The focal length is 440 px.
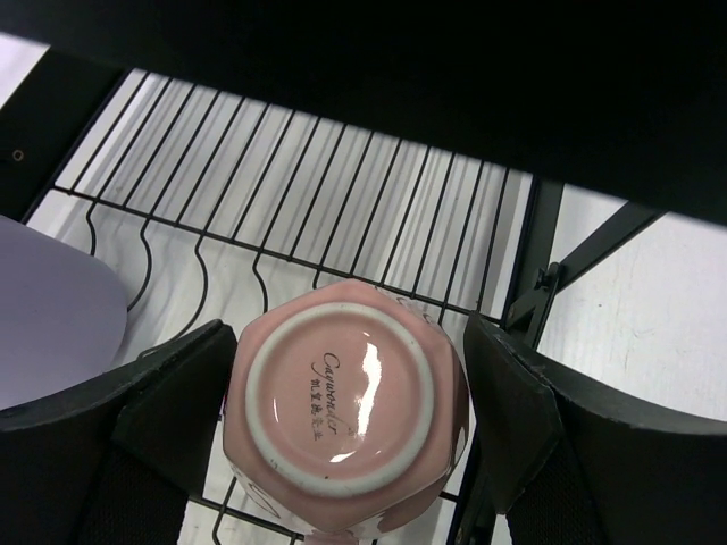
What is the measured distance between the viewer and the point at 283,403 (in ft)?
0.328

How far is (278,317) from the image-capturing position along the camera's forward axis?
11.0 cm

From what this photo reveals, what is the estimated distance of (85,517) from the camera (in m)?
0.070

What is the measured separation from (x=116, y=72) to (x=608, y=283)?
1.115 ft

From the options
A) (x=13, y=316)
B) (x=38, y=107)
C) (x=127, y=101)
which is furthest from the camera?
(x=127, y=101)

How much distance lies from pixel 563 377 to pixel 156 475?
87 millimetres

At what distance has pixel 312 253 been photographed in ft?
0.848

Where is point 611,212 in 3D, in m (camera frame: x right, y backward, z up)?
(0.153, -0.279, 0.040)

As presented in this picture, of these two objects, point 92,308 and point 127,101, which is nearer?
point 92,308

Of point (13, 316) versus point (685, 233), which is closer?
point (13, 316)

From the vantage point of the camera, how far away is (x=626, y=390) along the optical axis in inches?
9.48

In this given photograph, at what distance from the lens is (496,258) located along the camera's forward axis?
10.06 inches

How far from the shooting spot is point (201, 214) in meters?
0.268

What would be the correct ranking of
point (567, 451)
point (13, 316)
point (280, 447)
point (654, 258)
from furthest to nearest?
point (654, 258), point (13, 316), point (280, 447), point (567, 451)

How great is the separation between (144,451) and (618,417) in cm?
8.4

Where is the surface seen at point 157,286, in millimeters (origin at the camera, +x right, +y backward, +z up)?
(-121, -250, -6)

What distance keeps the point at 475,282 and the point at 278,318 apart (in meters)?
0.164

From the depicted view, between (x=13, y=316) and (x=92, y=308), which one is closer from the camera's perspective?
(x=13, y=316)

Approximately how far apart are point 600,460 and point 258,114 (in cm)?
28.9

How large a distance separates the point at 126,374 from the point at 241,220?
182 mm

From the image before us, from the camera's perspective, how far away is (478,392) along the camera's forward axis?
12.1cm

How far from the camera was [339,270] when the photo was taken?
0.251m

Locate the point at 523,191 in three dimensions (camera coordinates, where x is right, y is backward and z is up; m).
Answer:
(0.093, -0.269, 0.051)
